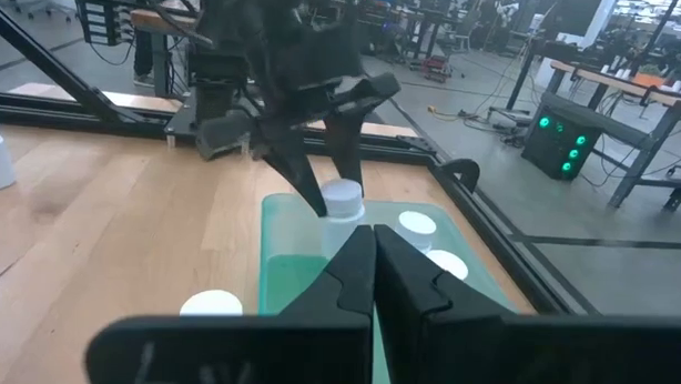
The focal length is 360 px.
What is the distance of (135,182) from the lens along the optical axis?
421 mm

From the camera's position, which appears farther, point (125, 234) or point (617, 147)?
point (617, 147)

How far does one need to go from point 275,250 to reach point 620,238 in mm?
2758

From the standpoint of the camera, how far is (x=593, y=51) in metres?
3.253

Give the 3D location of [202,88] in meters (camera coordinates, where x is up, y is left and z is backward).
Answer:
(0.151, 0.202, -0.522)

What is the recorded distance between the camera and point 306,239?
1.202 ft

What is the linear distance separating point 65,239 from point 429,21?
4.922m

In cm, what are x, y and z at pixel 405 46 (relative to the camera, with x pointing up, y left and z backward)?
(190.6, -84.7, -468.9)

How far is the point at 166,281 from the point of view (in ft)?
1.003

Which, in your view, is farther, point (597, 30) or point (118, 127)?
point (597, 30)

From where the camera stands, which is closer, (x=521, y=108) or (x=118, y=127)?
(x=118, y=127)

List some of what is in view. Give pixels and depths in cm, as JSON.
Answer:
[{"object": "held bottle", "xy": [342, 198], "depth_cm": 30.3}]

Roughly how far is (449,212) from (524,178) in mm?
2783

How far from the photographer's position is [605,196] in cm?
289.9

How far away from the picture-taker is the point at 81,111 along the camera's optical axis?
1.691 ft

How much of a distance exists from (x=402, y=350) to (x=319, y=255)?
0.968 ft

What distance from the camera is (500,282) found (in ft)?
1.274

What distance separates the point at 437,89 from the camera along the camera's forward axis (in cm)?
466.0
